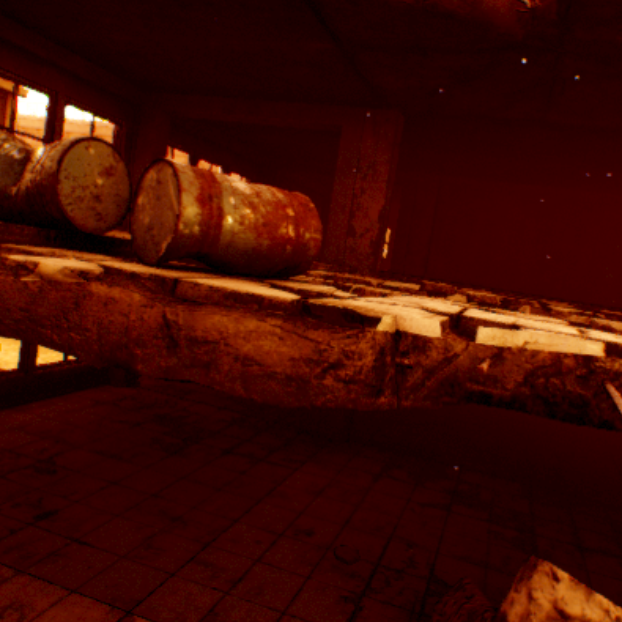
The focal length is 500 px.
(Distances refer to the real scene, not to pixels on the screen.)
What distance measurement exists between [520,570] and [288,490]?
14.3 ft

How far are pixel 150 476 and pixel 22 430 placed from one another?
2312 mm

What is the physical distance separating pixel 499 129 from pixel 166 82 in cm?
579

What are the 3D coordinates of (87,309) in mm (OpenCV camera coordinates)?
(-837, -10, 2063)

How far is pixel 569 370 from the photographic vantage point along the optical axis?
6.49 feet

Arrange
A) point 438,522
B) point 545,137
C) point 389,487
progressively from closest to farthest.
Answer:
point 438,522 → point 389,487 → point 545,137

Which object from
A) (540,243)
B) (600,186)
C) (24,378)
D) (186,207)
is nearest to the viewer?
(186,207)

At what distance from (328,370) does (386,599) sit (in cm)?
390

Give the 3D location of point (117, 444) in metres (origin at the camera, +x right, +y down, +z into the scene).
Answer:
(-2.69, 1.90, 7.68)

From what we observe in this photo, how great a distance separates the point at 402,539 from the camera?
5.83 m

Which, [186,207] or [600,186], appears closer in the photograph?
[186,207]

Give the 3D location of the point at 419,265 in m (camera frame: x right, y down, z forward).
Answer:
(2.92, -1.22, 13.04)

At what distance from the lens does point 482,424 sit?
10774 millimetres

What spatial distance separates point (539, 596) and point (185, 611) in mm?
3063

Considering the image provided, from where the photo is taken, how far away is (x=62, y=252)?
2721 millimetres

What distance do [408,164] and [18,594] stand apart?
1066 cm

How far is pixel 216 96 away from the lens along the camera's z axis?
9324 mm

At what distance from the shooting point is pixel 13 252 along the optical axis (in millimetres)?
2635

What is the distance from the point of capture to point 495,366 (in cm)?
200

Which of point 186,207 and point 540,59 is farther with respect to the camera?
point 540,59

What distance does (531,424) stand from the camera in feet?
36.8

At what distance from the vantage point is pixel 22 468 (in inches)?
264
